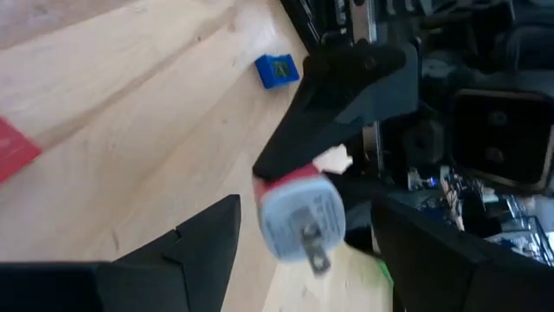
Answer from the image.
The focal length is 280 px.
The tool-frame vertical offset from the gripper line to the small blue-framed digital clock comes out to 3.8cm up.
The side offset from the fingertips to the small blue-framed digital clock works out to 1.5cm to the left.
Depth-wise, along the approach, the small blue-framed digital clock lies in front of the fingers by 23.6cm.
